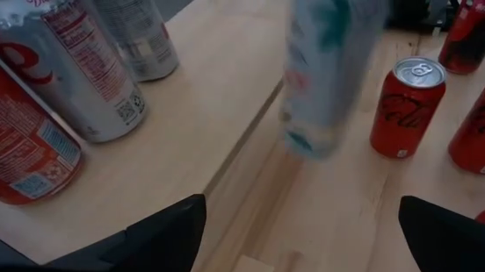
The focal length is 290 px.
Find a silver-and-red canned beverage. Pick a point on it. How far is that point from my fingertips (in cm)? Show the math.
Where the fingertips would meet: pixel (306, 210), depth: about 11.0 cm
Silver-and-red canned beverage: pixel (54, 47), depth: about 17.8 cm
Ahead = object depth - fingertip depth = 17.8 - 11.0 = 6.8 cm
Right of the fingertips: about -15.3 cm
Down from the fingertips: about -9.1 cm
Total distance = sqrt(ahead^2 + right^2 + down^2) = sqrt(6.8^2 + (-15.3)^2 + (-9.1)^2) = 19.1 cm
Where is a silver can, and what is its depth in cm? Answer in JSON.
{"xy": [130, 17], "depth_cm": 23.4}
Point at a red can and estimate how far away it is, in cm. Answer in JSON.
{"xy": [481, 17], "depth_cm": 40.5}
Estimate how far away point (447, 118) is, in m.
0.424
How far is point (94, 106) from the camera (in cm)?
21.8
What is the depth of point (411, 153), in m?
0.380
